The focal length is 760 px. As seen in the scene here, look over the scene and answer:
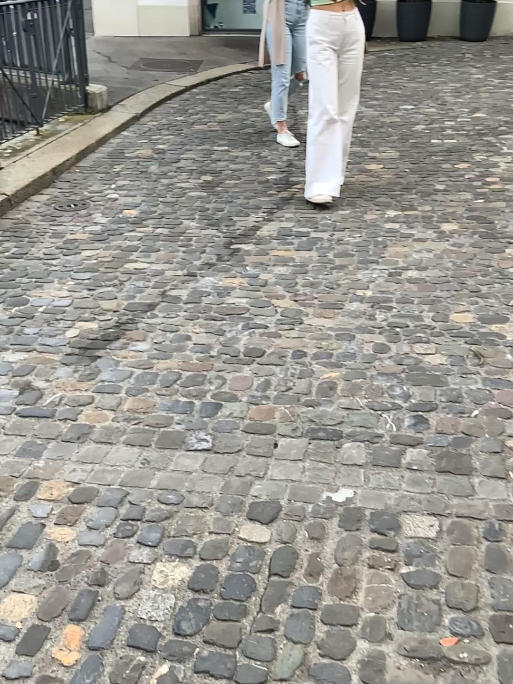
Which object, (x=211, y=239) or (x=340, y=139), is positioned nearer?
(x=211, y=239)

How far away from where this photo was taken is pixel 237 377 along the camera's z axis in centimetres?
293

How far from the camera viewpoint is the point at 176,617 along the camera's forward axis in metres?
1.90

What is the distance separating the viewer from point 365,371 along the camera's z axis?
2926mm

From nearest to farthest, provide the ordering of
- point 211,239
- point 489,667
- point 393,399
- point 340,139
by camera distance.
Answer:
point 489,667 < point 393,399 < point 211,239 < point 340,139

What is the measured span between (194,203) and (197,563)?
10.4 feet

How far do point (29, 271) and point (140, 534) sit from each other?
2.23 m

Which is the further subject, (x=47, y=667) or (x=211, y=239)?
(x=211, y=239)

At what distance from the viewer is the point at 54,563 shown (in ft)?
6.83

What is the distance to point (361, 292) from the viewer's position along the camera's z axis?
3572mm

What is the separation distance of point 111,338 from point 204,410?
732mm

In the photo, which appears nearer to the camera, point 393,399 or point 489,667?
point 489,667

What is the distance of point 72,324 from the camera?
3.42 m

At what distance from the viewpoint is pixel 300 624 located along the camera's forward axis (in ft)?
6.10

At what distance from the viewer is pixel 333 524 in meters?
2.19

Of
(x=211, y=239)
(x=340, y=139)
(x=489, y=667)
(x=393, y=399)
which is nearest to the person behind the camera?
(x=489, y=667)

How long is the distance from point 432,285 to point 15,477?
6.91ft

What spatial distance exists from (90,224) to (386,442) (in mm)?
2722

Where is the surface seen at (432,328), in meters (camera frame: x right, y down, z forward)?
(0.75, -0.06, 3.20)

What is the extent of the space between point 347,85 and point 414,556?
338 cm

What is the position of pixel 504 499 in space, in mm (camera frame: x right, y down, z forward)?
(743, 472, 2247)

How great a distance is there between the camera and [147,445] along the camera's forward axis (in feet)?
8.43

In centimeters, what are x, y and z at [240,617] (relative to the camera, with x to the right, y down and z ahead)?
(-4, 68, 189)
